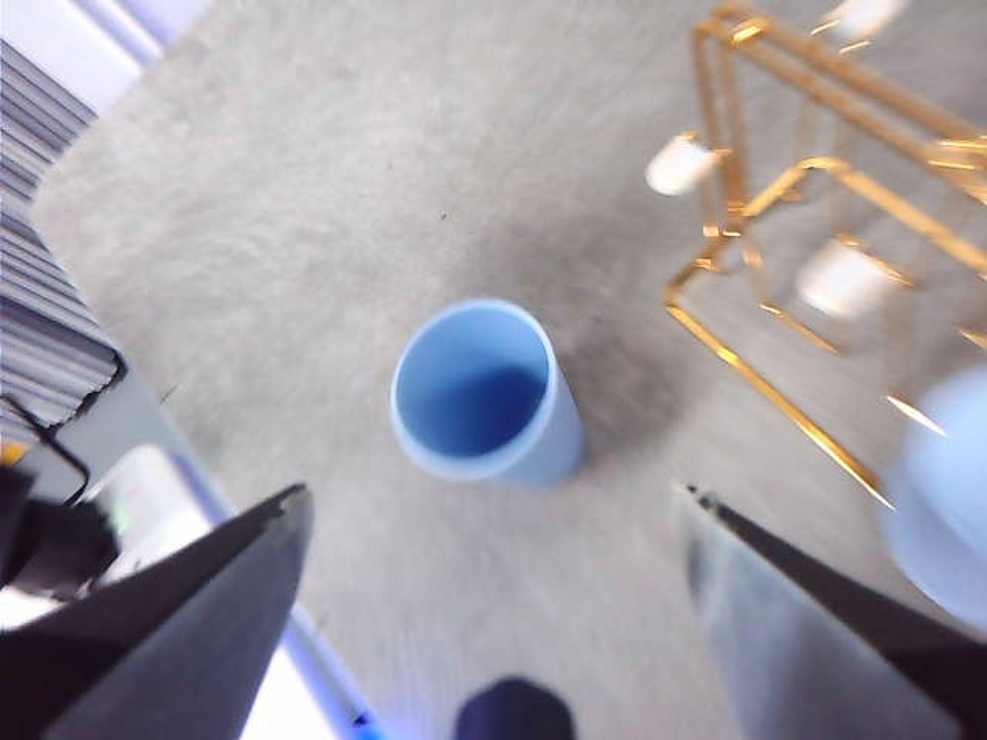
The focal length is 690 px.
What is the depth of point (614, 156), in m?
0.453
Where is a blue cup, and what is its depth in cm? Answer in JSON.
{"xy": [481, 400], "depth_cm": 39.5}
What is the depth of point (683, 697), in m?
0.337
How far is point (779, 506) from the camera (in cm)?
35.0
